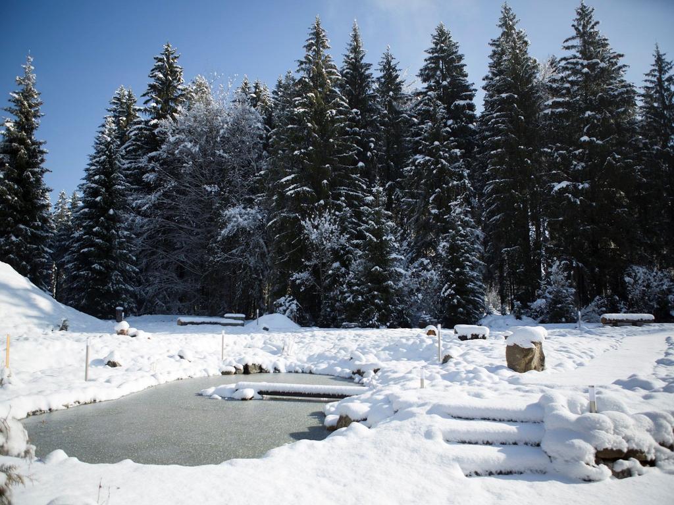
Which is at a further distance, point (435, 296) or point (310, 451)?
point (435, 296)

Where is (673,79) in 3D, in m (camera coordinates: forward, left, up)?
(21.67, -17.52, 9.03)

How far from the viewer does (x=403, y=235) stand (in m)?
25.3

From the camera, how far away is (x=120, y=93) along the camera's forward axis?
102 feet

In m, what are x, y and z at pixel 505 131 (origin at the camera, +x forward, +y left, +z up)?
(21.89, -8.88, 6.35)

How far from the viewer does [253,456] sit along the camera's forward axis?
5.28 metres

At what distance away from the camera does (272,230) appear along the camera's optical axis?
22.6 m

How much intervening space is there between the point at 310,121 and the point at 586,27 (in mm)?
14957

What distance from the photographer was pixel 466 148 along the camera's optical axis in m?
25.2

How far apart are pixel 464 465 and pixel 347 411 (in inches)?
104

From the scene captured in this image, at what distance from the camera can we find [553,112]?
20.9 m

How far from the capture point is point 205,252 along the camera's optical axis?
24.6 meters

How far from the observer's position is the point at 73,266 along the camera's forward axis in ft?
76.3

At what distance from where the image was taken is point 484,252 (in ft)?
71.8

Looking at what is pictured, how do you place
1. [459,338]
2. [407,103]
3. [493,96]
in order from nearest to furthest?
[459,338]
[493,96]
[407,103]

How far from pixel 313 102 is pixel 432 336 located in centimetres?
1557

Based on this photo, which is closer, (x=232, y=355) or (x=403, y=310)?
(x=232, y=355)

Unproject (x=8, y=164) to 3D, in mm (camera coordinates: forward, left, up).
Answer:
(22016, 17383, 4646)

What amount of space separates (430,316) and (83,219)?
1979 centimetres

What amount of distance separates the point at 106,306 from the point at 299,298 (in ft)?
34.3

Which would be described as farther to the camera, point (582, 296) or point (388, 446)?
point (582, 296)

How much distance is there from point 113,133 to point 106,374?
63.4 feet

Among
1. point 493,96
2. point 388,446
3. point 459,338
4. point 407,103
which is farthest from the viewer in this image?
point 407,103
